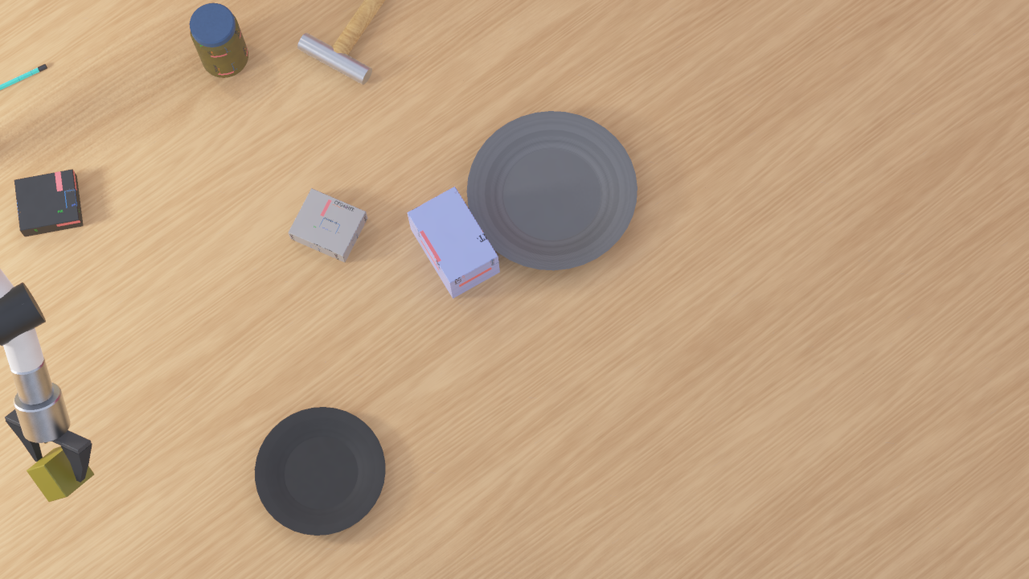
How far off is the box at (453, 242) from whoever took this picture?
2.66 meters

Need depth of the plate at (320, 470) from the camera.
2.63 meters

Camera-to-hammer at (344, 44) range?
2.81 meters

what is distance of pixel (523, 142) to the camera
2.77 meters

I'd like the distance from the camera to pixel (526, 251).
2.71 meters

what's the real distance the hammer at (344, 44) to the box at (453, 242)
0.36 meters

